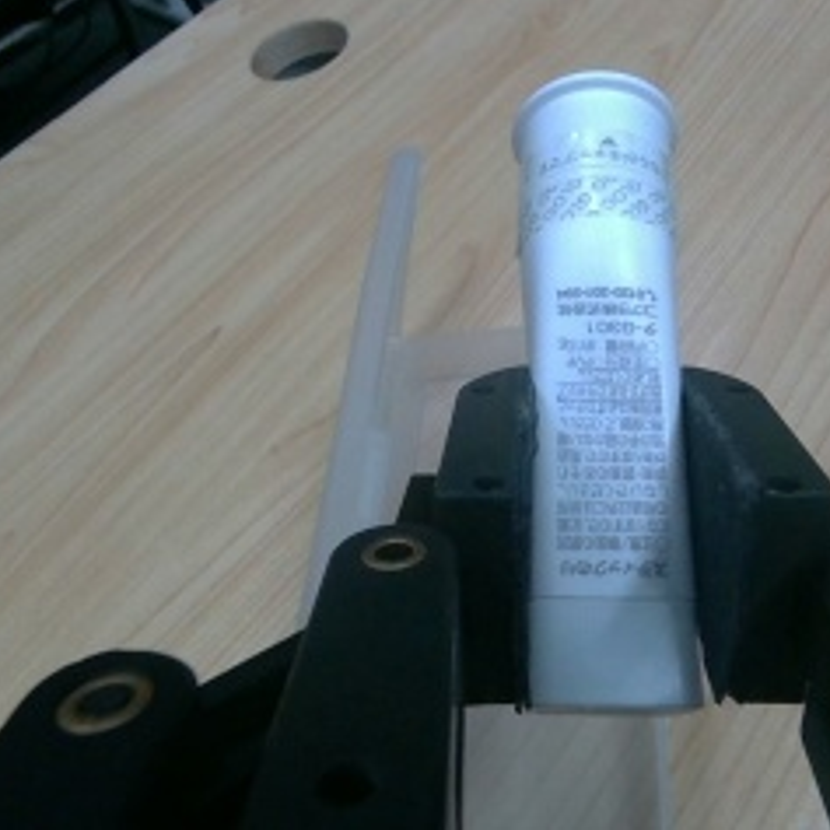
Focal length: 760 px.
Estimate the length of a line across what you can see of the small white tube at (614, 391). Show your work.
Physical size ≈ 1.8 cm
Edge pixels: (536, 394), (676, 390)
Size in the image = sqrt((676 - 536)^2 + (394 - 390)^2) = 140 px
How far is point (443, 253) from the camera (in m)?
0.27
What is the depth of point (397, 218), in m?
0.15
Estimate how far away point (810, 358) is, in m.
0.22
